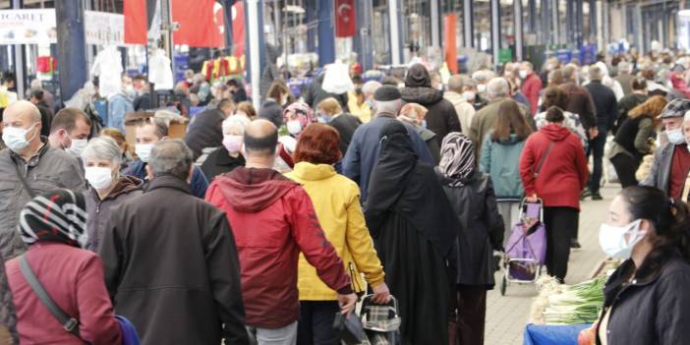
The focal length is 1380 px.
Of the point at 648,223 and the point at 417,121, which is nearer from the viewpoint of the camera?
the point at 648,223

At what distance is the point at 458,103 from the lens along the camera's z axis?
51.5 feet

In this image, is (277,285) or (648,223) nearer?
(648,223)

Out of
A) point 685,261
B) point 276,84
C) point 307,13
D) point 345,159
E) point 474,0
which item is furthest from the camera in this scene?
point 474,0

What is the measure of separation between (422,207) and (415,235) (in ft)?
0.56

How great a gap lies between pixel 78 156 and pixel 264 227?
2830 mm

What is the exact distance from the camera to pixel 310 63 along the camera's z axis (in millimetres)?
35406

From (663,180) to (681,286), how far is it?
3.91m

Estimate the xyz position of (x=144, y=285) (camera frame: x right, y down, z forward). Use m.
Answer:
(-0.86, 0.48, 5.90)

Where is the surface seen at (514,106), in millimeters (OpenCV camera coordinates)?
(1553, -603, 12641)

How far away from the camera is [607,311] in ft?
17.1

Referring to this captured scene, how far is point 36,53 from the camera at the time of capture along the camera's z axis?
34656mm

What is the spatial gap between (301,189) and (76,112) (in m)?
3.01

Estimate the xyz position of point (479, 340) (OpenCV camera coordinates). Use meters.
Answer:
(0.86, 1.08, 8.88)

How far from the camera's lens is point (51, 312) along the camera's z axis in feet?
16.3

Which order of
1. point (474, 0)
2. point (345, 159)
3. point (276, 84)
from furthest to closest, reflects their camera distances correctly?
point (474, 0)
point (276, 84)
point (345, 159)

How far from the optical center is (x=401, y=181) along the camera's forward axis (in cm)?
807

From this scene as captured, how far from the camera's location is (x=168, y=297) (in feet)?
19.2

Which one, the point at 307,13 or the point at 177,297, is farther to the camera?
the point at 307,13

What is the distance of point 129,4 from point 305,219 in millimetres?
10956

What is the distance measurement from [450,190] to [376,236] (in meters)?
1.09

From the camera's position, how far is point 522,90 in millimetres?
23953

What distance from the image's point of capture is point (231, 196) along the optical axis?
6586mm
